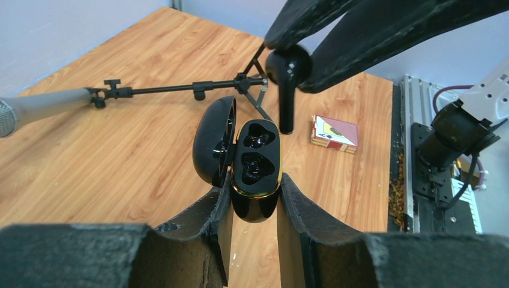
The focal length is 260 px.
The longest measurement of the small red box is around 9.1 centimeters.
